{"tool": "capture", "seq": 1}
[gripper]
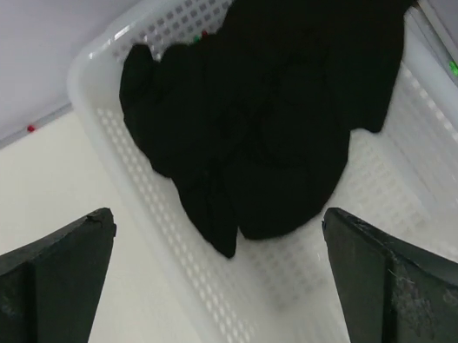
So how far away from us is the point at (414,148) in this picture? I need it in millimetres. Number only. 359
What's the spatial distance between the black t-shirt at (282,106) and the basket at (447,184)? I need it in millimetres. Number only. 166
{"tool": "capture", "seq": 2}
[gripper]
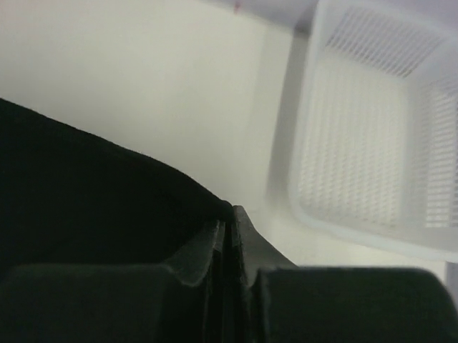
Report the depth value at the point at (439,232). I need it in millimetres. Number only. 445
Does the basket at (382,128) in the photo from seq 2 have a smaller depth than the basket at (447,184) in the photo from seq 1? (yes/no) no
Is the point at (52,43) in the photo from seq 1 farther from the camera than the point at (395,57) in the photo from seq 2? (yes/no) no
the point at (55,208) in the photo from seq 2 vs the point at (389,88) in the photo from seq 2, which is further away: point at (389,88) in the photo from seq 2
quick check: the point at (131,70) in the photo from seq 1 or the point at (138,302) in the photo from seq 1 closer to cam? point at (131,70) in the photo from seq 1
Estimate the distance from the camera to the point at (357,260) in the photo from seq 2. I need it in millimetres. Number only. 468
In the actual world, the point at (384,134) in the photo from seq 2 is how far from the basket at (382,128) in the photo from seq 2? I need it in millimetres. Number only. 10
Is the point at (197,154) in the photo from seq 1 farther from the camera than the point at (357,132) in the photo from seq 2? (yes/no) no
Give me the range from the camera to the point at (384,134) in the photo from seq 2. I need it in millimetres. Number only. 517
